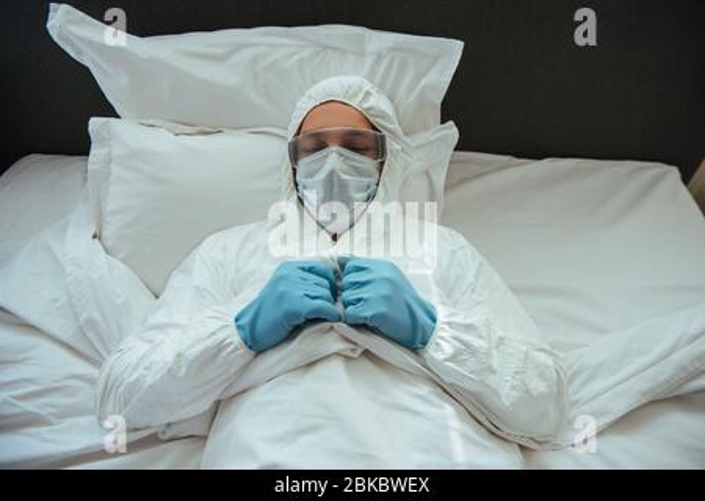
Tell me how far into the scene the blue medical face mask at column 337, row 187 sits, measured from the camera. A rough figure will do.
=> 1273 mm
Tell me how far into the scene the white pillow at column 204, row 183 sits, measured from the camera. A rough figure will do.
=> 1401 mm
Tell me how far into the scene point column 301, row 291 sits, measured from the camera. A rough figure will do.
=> 1105 mm
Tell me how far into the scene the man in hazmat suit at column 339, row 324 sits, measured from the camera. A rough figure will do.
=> 1100 mm
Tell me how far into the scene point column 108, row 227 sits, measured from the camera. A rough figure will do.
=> 1388 mm
